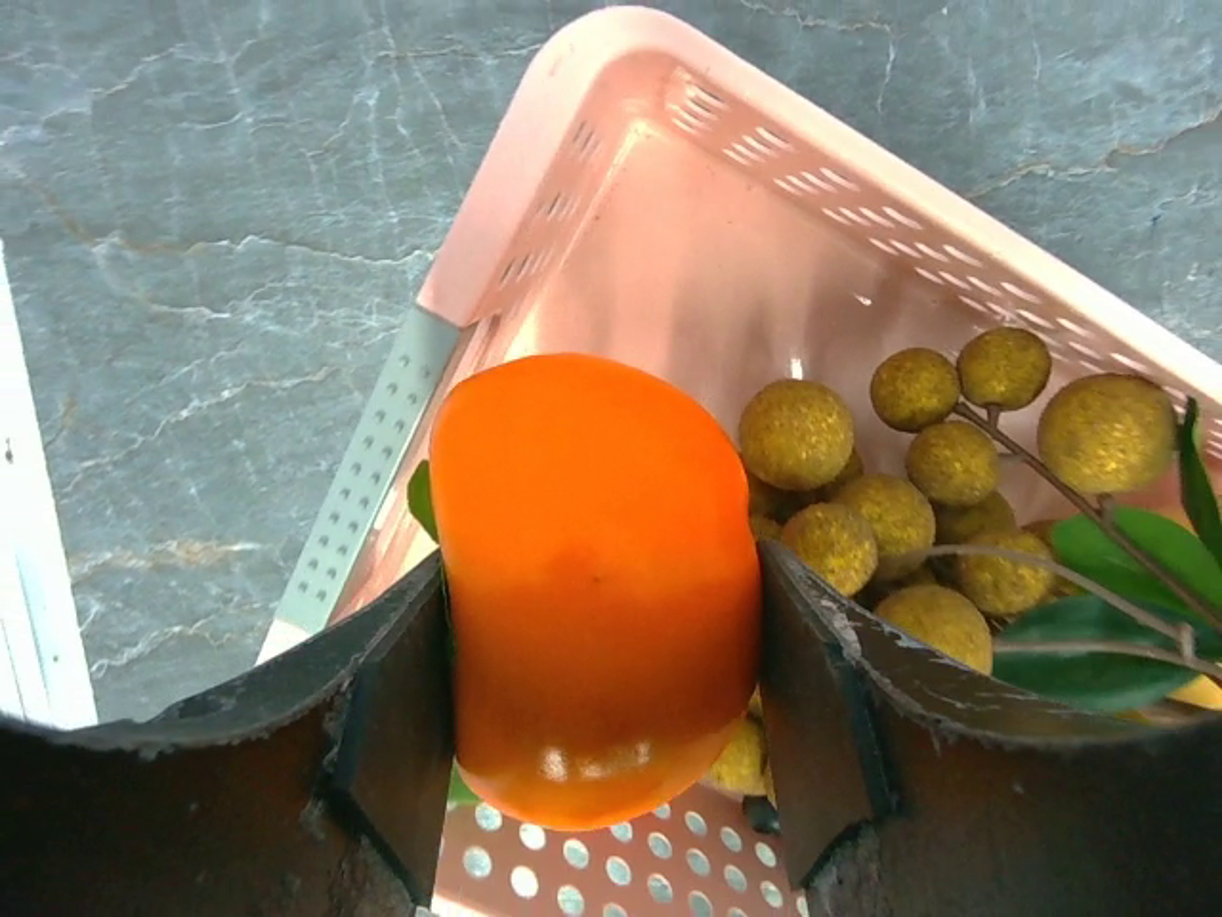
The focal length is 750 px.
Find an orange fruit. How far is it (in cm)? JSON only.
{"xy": [600, 558], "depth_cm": 11.3}
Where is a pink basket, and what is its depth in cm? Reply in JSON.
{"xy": [669, 214], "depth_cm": 20.9}
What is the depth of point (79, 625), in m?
0.263
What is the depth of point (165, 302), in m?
0.222
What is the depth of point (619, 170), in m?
0.204
